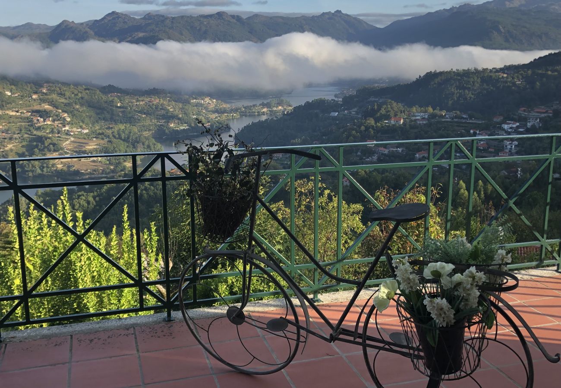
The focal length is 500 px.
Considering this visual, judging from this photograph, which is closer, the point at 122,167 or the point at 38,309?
the point at 38,309

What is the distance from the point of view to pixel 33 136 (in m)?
28.1

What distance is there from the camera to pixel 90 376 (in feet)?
7.31

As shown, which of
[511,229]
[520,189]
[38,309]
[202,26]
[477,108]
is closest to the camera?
[511,229]

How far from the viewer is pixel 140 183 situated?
2.58m

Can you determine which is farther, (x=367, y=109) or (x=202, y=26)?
(x=202, y=26)

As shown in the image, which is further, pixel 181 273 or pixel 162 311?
pixel 162 311

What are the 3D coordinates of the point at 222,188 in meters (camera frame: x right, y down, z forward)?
(-0.26, -0.02, 2.19)

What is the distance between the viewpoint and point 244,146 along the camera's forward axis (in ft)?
7.94

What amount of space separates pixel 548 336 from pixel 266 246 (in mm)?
1554

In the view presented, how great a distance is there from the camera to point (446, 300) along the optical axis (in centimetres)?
158

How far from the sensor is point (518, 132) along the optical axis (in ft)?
54.3

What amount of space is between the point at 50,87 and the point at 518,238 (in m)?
32.7

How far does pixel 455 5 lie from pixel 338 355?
2321 inches

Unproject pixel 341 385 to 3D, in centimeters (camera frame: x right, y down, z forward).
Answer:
(27, 83, 215)

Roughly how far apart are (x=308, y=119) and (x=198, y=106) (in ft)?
38.1

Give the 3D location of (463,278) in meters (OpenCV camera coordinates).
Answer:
(0.57, 0.26, 1.54)

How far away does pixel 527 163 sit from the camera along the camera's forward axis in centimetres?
838

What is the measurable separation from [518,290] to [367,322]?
182cm

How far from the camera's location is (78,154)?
7.80 feet

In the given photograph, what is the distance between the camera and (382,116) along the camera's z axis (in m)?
19.0

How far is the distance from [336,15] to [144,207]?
5313 centimetres

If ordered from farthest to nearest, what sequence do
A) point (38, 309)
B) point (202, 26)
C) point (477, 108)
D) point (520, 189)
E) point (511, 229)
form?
point (202, 26) > point (477, 108) > point (38, 309) > point (520, 189) > point (511, 229)
